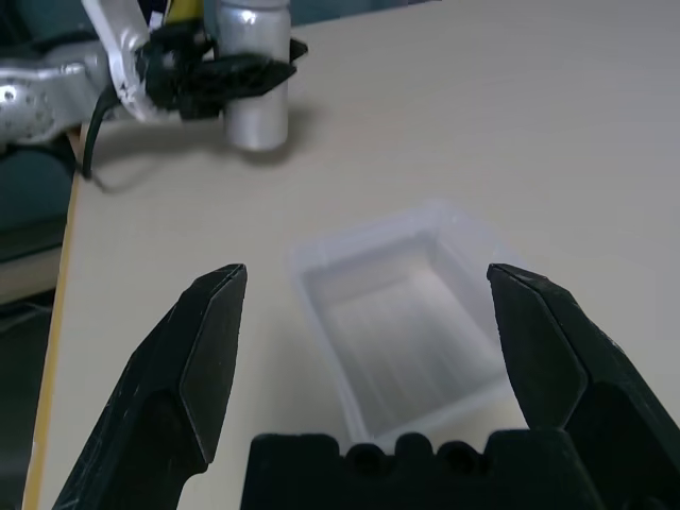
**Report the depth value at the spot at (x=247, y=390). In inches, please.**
8.4 inches

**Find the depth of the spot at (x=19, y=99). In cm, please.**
26.8 centimeters

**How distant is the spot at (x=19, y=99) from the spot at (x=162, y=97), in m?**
0.088 meters

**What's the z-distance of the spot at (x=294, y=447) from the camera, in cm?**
6.2 centimeters

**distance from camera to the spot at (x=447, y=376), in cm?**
20.5 centimeters

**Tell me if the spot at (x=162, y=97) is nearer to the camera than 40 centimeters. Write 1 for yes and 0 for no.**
1

